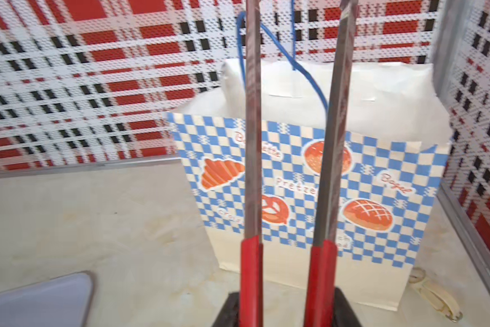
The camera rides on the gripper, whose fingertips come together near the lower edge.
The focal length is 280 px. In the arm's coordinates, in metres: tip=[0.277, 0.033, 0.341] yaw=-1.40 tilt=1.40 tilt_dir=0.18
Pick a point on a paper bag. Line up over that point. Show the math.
Paper bag: at (413, 219)
Spot straight below the gripper: below the image
Gap right in the image ≈ 0.120 m
Gap up in the image ≈ 0.142 m
Image right, in the arm's axes = (cos(yaw), sin(yaw)) = (cos(-1.40), sin(-1.40)) = (0.170, -0.985)
Image up, in the arm's axes = (-sin(yaw), cos(yaw)) = (0.985, 0.170)
Move = gap right × image right + gap up × image up = 0.120 × (0.170, -0.985) + 0.142 × (0.985, 0.170) = (0.160, -0.094) m
Goal = tip + move = (0.277, 0.033) + (0.160, -0.094) = (0.437, -0.061) m
Distance to move = √(0.160² + (-0.094)²) = 0.186 m
Lined up to begin with (within 0.02 m)? 0.186 ≥ 0.02, so no
